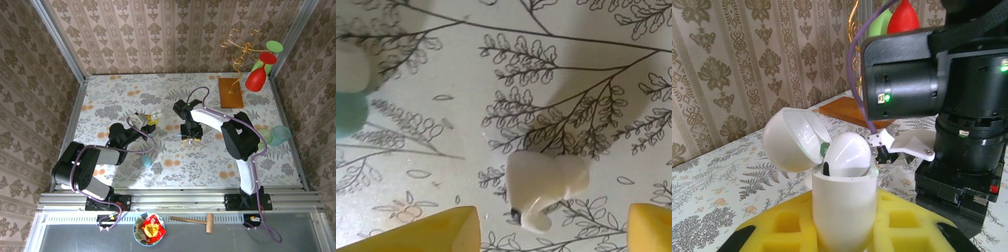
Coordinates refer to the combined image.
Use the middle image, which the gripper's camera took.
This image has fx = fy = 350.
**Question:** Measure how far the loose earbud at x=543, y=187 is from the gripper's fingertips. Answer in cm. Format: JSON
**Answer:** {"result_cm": 1.1}

